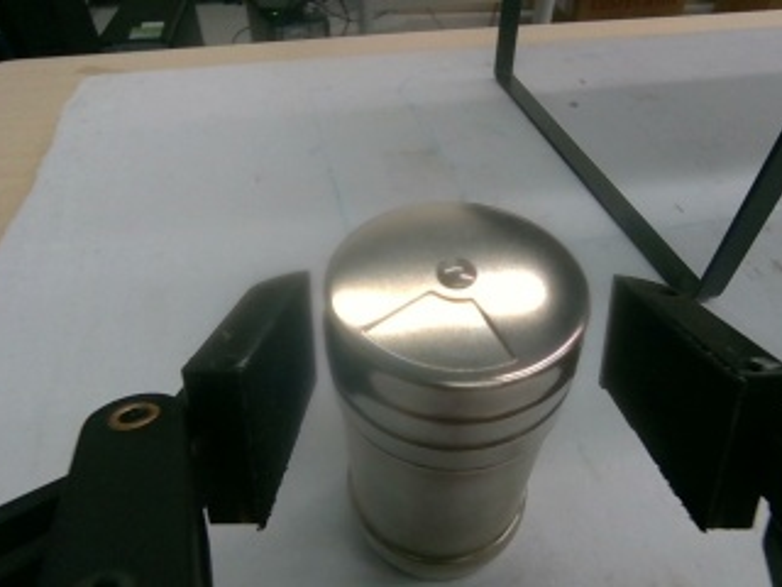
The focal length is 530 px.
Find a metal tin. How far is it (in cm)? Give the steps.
Location: (455, 287)
Endpoints: (340, 391), (565, 391)
Apparent size = 565 - 340 = 225 px
True size: about 3.3 cm
Depth = focal length * true size / apparent size = 530 * 3.3 / 225 = 7.8 cm
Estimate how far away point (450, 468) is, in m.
0.083
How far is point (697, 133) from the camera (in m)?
0.280
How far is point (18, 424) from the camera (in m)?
0.152
